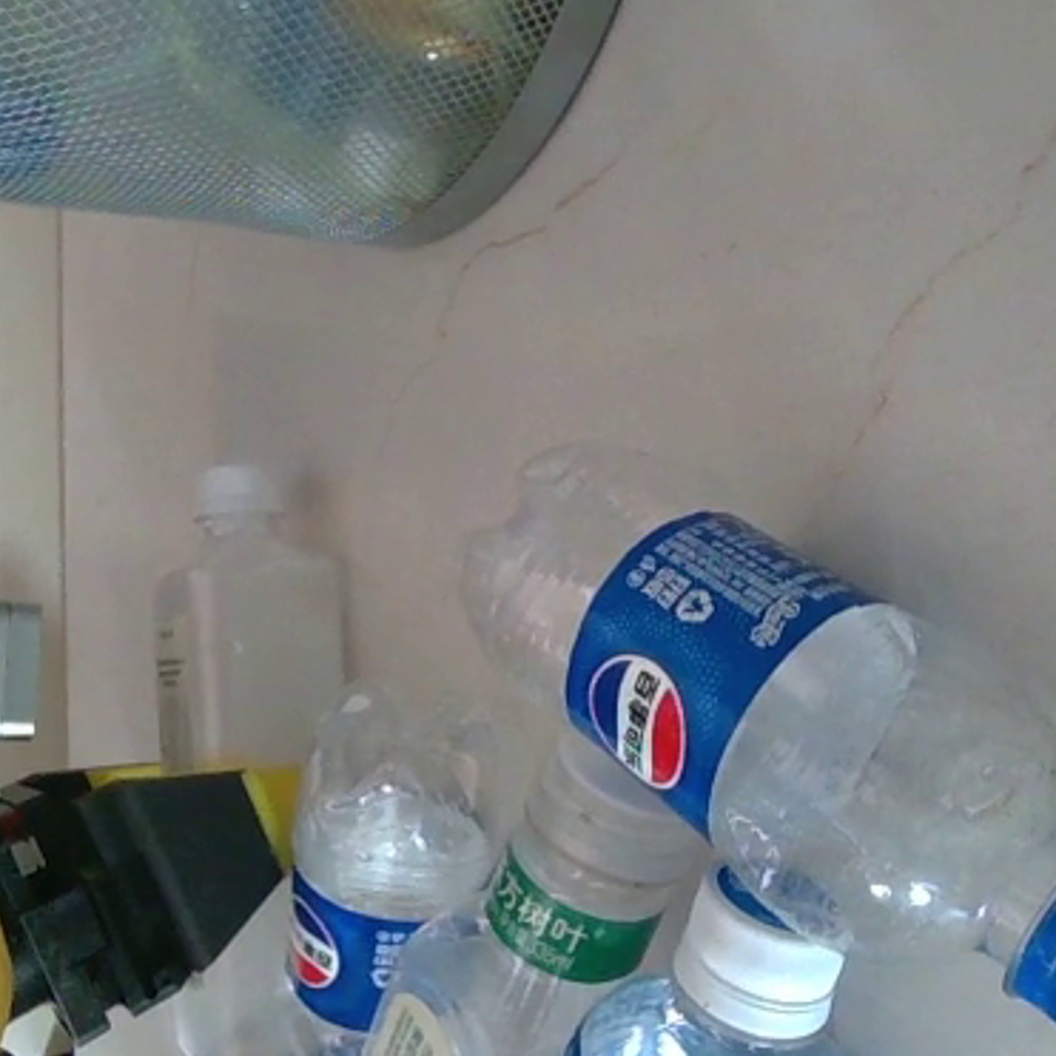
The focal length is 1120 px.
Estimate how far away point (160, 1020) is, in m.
0.547
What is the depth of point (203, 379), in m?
0.502
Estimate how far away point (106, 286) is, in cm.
60.3
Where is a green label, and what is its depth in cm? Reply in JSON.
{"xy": [576, 946], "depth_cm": 24.8}
